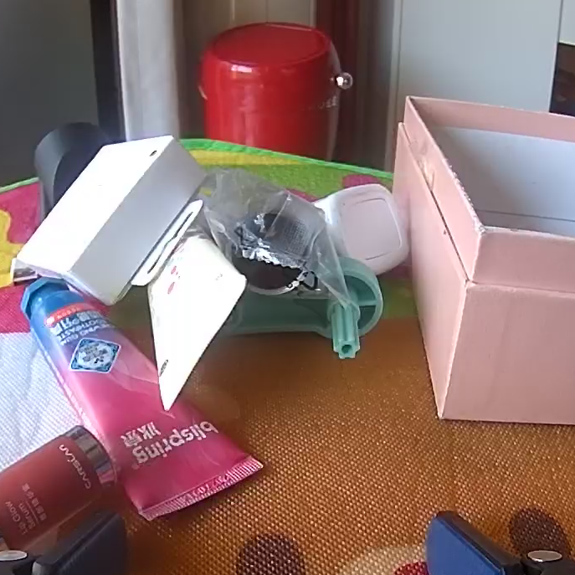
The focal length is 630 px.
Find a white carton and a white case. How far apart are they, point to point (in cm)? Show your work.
White carton: at (121, 218), depth ≈ 22.7 cm
White case: at (368, 222), depth ≈ 26.4 cm
Difference across the image ≈ 9.8 cm
Depth difference = 26.4 - 22.7 = 3.7 cm
Straight-line distance = sqrt(difference across the image^2 + depth difference^2) = sqrt(9.8^2 + 3.7^2) = 10.5 cm
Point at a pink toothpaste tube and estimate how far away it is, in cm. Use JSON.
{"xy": [138, 393], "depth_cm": 19.6}
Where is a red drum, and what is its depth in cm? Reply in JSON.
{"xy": [272, 84], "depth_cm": 97.0}
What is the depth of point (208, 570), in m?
0.155
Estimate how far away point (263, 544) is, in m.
0.162
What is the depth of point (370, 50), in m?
1.495
